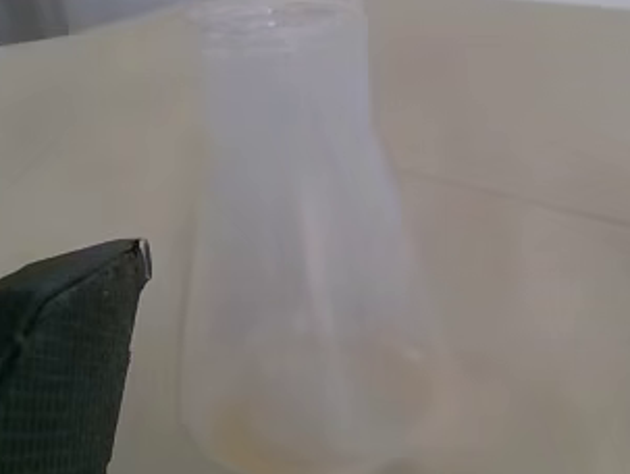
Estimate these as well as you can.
relative depth the spot at pixel (225, 427) wrt the spot at pixel (63, 287): 18 centimetres
the spot at pixel (508, 194) depth estimate: 37 centimetres
the spot at pixel (414, 418) camera distance: 25 centimetres
dist the spot at pixel (604, 215) to the spot at pixel (414, 418): 16 centimetres
depth margin the spot at pixel (604, 215) over the spot at pixel (121, 296): 26 centimetres
